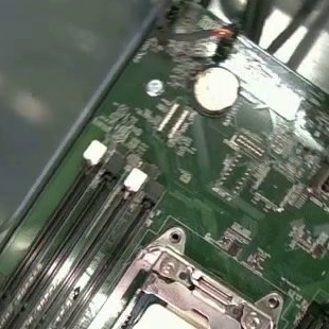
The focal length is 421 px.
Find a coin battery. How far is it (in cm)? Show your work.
Pixel: (215, 89)
Endpoints: (216, 67), (216, 113)
Apparent size = 113 - 67 = 46 px
True size ≈ 2.1 cm
Distance = focal length * true size / apparent size = 421 * 2.1 / 46 = 19.2 cm
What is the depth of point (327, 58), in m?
0.213
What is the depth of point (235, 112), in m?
0.197
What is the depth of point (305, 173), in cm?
20.0
